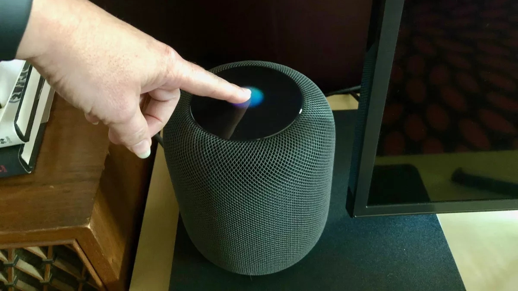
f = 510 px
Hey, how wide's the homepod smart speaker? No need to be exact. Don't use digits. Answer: thirteen centimetres
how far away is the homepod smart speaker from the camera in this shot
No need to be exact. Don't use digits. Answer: thirty-nine centimetres
